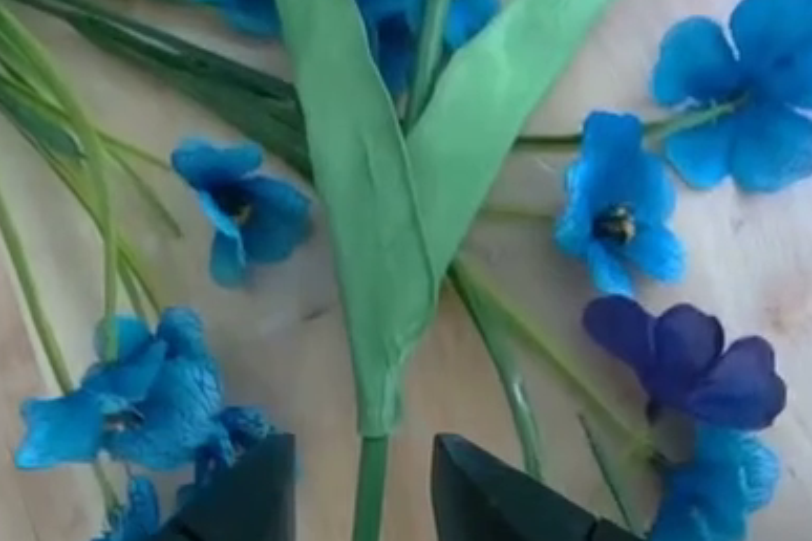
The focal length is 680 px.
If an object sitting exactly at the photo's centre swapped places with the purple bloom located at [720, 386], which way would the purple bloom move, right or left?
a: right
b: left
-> b: left
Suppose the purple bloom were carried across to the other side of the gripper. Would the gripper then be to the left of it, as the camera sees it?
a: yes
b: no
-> b: no
